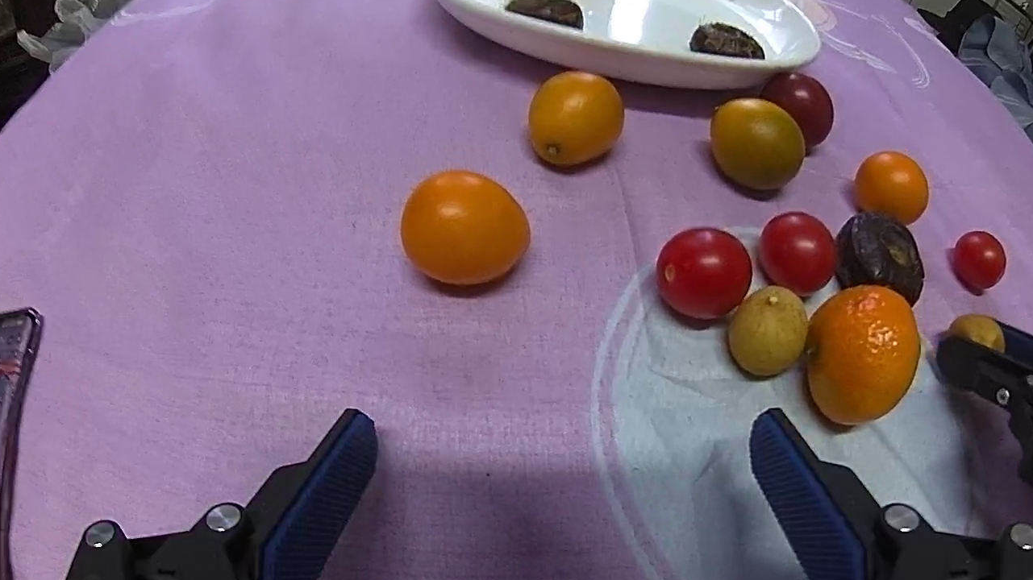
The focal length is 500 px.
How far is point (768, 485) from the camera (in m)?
0.101
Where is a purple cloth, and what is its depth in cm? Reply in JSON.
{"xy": [195, 196], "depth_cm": 15.8}
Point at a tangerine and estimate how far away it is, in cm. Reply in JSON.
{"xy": [464, 229], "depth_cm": 13.4}
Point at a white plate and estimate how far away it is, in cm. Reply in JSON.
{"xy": [643, 8], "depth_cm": 29.9}
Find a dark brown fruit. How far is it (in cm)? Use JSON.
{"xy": [723, 40], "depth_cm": 23.0}
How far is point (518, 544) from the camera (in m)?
0.109
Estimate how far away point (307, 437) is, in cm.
11.7
